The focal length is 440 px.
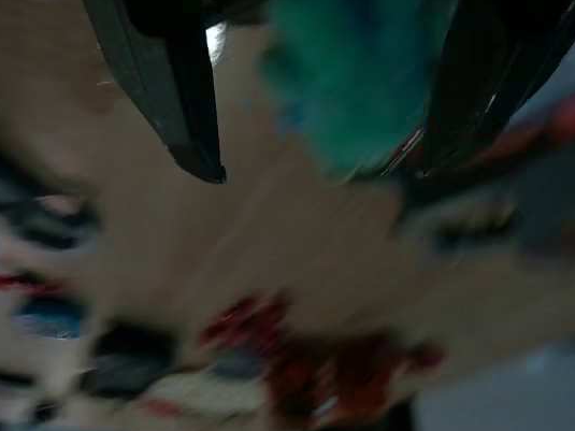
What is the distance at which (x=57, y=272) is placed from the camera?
36.1cm

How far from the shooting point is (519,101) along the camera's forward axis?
77 millimetres

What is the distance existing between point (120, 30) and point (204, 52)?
20mm

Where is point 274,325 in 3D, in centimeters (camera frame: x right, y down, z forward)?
(-1.4, 12.0, 47.9)

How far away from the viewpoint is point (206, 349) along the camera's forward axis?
522 mm

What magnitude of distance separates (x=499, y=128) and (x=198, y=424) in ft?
2.756

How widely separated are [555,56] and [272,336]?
18.32 inches

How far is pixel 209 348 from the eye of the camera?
20.47 inches

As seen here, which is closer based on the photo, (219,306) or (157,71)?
(157,71)

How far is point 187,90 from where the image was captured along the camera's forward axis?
0.074 metres

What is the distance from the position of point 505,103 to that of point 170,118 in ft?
0.196

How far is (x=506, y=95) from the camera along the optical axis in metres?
0.076

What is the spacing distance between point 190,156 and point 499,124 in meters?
0.060

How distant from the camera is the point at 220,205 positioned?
0.291 meters

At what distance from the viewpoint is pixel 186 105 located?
0.246 ft

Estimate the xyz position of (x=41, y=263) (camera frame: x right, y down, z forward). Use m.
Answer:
(-0.196, 0.039, 0.345)

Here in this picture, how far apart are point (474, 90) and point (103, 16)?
0.064 m

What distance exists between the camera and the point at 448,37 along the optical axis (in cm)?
8.6

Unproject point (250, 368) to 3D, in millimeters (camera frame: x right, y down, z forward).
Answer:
(-48, 199, 568)
